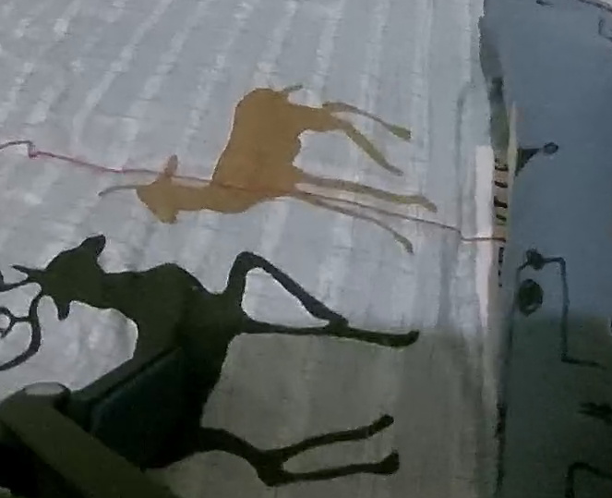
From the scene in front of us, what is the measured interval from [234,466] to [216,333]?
3.6 centimetres

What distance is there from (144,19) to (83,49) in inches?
1.28

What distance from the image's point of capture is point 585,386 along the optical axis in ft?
0.42

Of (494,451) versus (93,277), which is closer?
(494,451)

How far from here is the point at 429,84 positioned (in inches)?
9.80

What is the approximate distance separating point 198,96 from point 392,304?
0.11 m

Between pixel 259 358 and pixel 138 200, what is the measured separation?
6.6 cm

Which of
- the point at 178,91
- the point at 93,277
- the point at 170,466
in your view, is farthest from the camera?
the point at 178,91

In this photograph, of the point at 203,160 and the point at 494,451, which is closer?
the point at 494,451

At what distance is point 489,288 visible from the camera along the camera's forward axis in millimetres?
177

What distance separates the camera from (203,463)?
0.456ft

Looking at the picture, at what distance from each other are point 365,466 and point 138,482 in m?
0.07

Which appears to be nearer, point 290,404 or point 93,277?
point 290,404

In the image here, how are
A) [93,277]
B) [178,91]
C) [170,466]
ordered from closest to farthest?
[170,466] → [93,277] → [178,91]

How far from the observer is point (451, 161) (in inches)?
8.56

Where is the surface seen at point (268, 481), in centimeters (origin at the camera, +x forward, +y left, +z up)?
(13.6, 0.9, -4.8)

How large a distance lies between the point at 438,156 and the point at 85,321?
0.402 ft

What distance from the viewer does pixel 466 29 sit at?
0.934 feet

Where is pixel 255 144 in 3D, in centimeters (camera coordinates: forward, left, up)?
(21.7, 1.7, 3.3)

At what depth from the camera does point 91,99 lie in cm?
23.4

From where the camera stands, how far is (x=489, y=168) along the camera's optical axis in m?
0.22

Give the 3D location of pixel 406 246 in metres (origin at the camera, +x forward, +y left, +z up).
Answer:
(0.187, -0.028, 0.001)

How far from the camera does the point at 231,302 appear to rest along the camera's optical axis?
0.562ft
